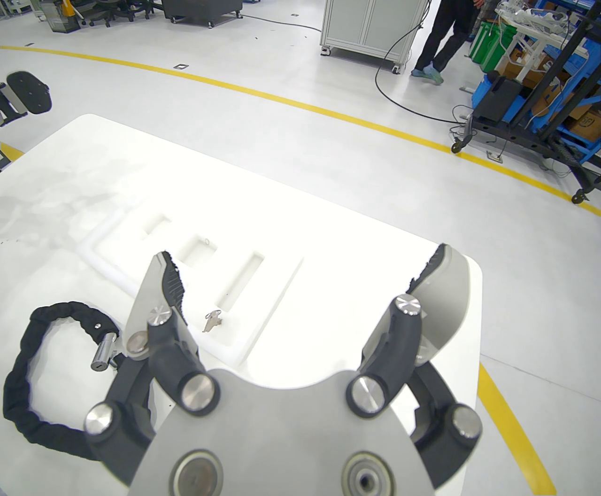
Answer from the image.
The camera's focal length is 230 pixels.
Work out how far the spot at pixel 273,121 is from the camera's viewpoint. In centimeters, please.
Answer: 162.0 cm
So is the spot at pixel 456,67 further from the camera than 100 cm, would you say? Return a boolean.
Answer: true
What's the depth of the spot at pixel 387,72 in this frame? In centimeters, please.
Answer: 236.4 cm
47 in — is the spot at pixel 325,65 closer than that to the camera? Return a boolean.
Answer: false
